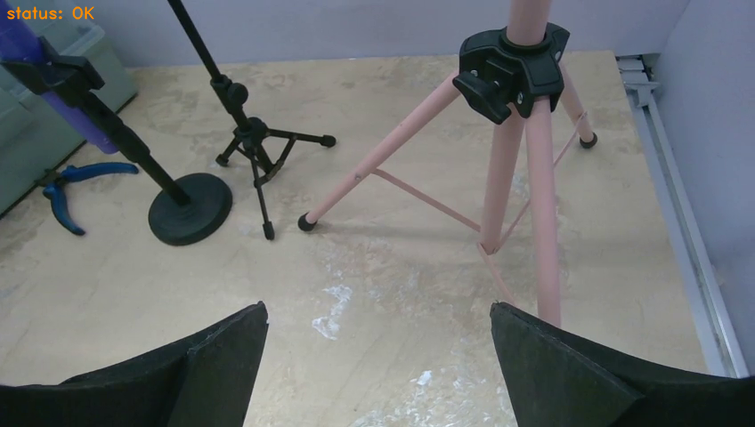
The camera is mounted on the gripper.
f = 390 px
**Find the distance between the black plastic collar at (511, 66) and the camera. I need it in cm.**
Depth: 19.9 cm.

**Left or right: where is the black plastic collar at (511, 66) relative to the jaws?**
For the black plastic collar at (511, 66), it's right.

